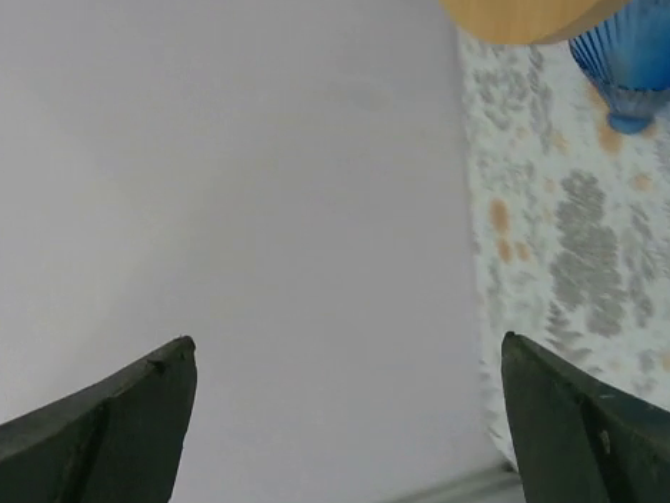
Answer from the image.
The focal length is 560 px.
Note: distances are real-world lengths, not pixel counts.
point column 365, row 203 distance from point column 50, row 340: 0.380 metres
point column 365, row 203 distance from lens: 0.672 metres
depth at point column 519, row 6: 0.172 metres
nearest pick (point column 47, row 357, point column 279, row 453): point column 47, row 357
